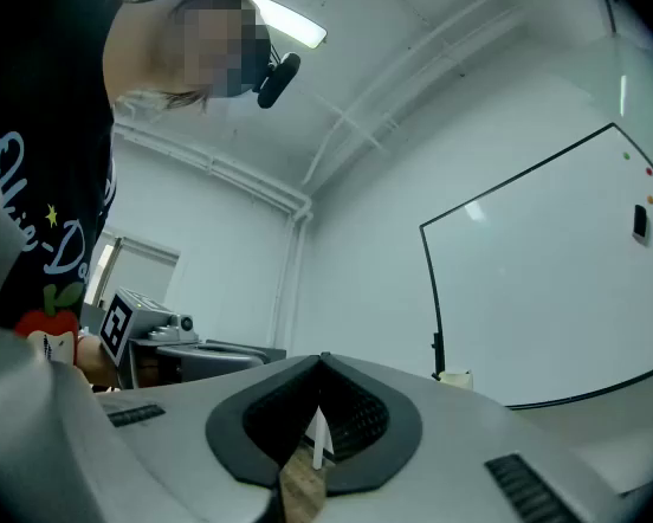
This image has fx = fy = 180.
Relative to the camera, the point at (258, 204) sits at a depth of 2.15 m.
Of the point at (301, 299) and the point at (465, 373), the one sitting further away is the point at (301, 299).
Seen from the camera, the point at (456, 366) lies at a depth of 0.55 m.
The distance from the camera to the point at (318, 189) is 2.72 m.
The point at (204, 142) appears at a camera distance of 1.94 m.
The straight-line distance between the point at (316, 217) and the point at (318, 189) is 0.45 m.
Along the camera's viewing axis, the point at (316, 217) is 2.70 m out.
